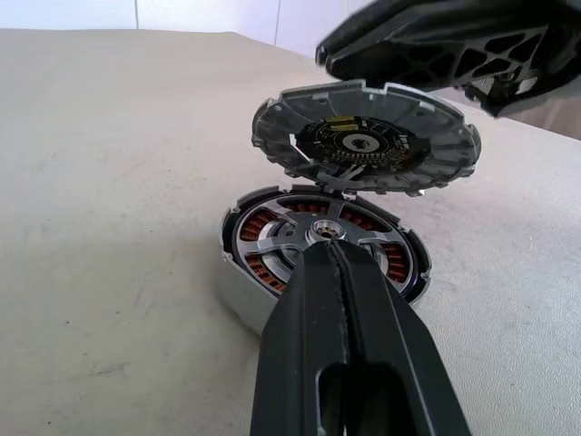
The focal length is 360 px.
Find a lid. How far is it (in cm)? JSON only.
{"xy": [349, 136], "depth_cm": 13.2}
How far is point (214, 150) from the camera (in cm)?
28.8
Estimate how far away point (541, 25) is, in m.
0.115
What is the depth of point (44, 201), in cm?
20.2
